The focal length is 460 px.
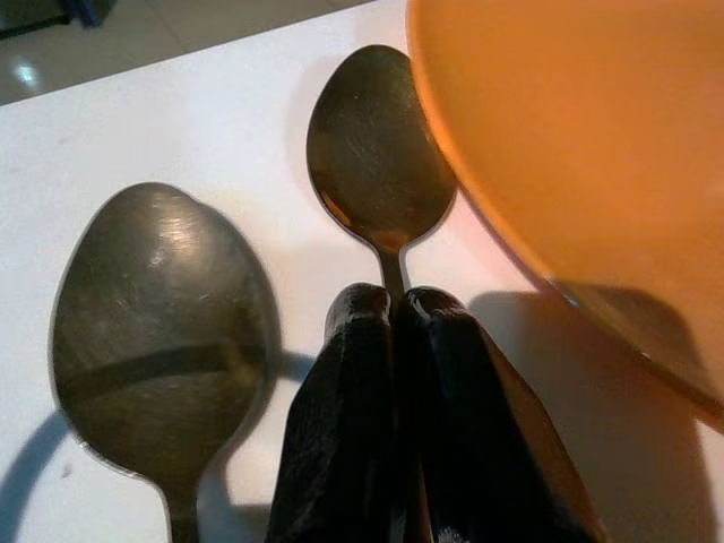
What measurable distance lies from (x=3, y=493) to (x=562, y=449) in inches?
3.88

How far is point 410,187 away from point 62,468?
0.327 ft

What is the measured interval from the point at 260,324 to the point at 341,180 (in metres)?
0.04

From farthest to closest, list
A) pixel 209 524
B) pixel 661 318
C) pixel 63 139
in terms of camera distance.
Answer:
pixel 63 139, pixel 661 318, pixel 209 524

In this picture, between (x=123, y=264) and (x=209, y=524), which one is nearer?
(x=209, y=524)

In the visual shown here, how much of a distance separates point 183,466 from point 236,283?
0.04m

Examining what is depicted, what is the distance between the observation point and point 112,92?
140 millimetres

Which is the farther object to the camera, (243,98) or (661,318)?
(243,98)

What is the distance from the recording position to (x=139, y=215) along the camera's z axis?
0.11 metres

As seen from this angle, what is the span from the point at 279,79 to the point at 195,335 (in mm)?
88

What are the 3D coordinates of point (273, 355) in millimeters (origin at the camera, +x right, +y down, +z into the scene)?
(-20, 19, 101)

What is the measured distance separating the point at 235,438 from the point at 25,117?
0.11 metres

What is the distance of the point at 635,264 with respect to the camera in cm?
11.5

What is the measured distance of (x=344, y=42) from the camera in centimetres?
15.7

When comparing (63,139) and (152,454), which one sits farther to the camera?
(63,139)

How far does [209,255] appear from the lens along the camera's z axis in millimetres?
111

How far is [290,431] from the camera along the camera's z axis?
68 millimetres

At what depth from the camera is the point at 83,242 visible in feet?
0.35

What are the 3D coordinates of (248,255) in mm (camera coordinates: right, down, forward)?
(-28, -3, 111)

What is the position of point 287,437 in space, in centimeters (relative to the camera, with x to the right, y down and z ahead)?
(-1.1, 2.5, 6.7)

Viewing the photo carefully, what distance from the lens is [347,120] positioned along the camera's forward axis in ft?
0.43

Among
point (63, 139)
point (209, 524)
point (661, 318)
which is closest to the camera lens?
point (209, 524)

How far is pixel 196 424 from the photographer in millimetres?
93
